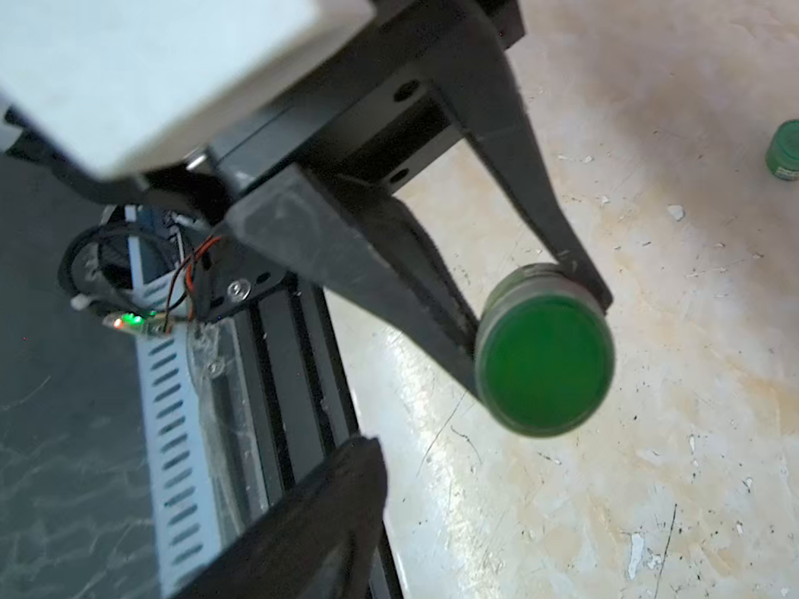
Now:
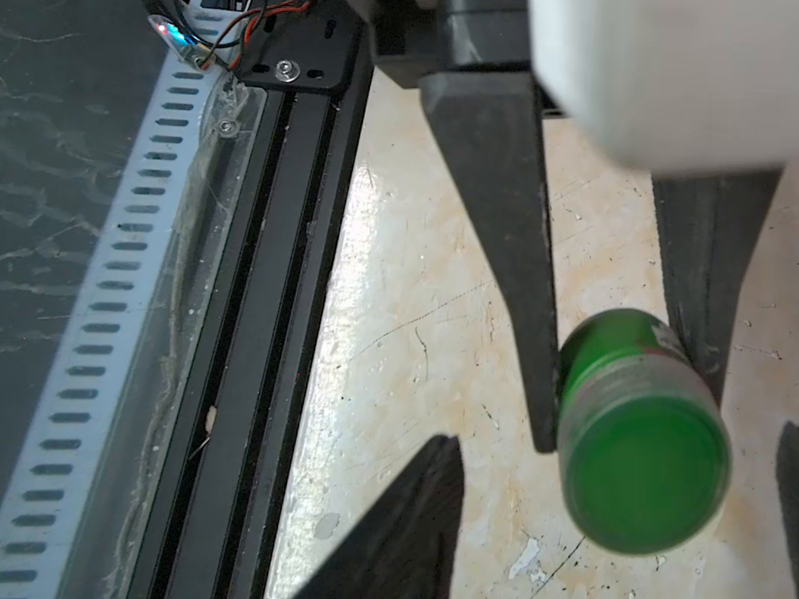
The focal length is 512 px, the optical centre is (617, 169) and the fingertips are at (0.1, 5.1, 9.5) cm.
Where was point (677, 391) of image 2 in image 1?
[531, 293]
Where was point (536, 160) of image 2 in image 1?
[340, 218]
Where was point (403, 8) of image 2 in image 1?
[204, 184]
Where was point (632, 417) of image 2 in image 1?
[507, 331]
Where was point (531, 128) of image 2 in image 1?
[318, 198]
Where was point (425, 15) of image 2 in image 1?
[223, 183]
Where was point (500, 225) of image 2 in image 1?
[346, 276]
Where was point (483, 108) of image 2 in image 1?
[275, 207]
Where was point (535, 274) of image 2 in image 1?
[394, 289]
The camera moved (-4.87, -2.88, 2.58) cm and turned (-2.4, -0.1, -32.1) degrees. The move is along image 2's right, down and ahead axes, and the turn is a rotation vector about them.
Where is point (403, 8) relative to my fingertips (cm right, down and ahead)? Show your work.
In image 1: (204, 184)
Lens distortion: small
Corrected for the turn = (204, 184) rotated by (2.4, 0.1, 32.1) degrees = (263, -60)
Disparity in x = 263 - 403 = -140 px
Pixels from centre = 263 - 617 = -354 px
Depth = (focal length × move right - pixels from centre × move ahead) / disparity = (512 × (-4.87) - (-354) × 2.58) / (-140) = (-2493.44 - (-913.32)) / (-140) = -1580.12 / (-140) = 11.3 cm
Right of the camera ≈ -4.7 cm
Down from the camera ≈ -3.3 cm
From the fingertips = (right, down, depth) - fingertips = (-4.7, -3.3, 11.3) - (0.1, 5.1, 9.5) = (-4.8, -8.4, 1.8) cm
If I closed now, would that point be between the fingertips? no
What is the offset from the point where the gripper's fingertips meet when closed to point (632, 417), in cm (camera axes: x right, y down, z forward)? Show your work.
In image 1: (507, 331)
Lens distortion: small
Corrected for the turn = (507, 331) rotated by (2.4, 0.1, 32.1) degrees = (446, 227)
Disparity in y = 227 - 417 = -190 px
Pixels from centre = 227 - 169 = 58 px
Depth = (focal length × move down - pixels from centre × move ahead) / disparity = (512 × (-2.88) - 58 × 2.58) / (-190) = (-1474.56 - 149.64) / (-190) = -1624.2 / (-190) = 8.5 cm
Right of the camera ≈ 0.3 cm
Down from the camera ≈ 3.9 cm
From the fingertips = (right, down, depth) - fingertips = (0.3, 3.9, 8.5) - (0.1, 5.1, 9.5) = (0.2, -1.2, -1.0) cm
If I closed now, would that point be between the fingertips? maybe
